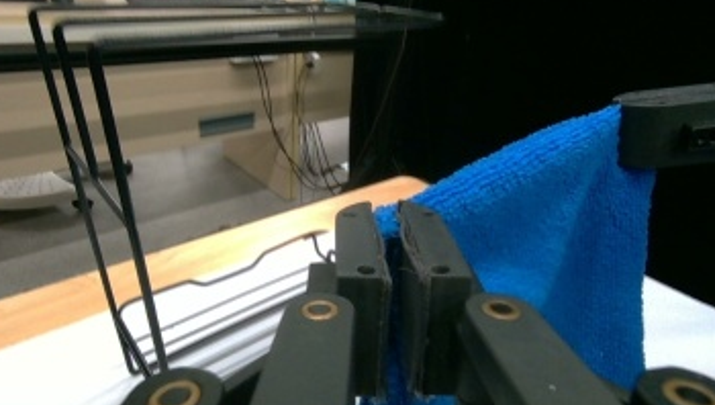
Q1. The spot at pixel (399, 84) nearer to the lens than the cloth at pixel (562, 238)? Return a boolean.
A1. False

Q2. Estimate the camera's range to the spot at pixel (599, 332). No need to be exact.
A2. Around 18 cm

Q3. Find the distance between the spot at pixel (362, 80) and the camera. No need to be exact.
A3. Around 156 cm

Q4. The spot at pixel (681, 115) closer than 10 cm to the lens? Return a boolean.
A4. False

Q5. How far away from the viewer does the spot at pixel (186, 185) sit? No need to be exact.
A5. Around 193 cm

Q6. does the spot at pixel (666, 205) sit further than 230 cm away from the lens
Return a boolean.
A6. False

